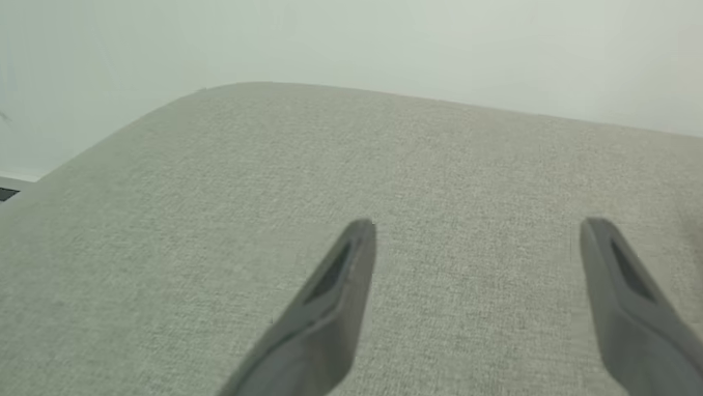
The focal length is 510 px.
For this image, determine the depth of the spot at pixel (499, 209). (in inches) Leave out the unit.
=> 11.7
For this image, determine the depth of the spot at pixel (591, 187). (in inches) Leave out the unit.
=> 12.2
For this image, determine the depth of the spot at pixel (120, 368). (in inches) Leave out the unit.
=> 9.1
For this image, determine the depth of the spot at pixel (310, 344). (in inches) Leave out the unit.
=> 3.2
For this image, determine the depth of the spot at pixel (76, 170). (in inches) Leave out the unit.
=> 15.8
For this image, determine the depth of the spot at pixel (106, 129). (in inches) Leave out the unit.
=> 32.2
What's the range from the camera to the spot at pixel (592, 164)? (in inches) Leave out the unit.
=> 13.4
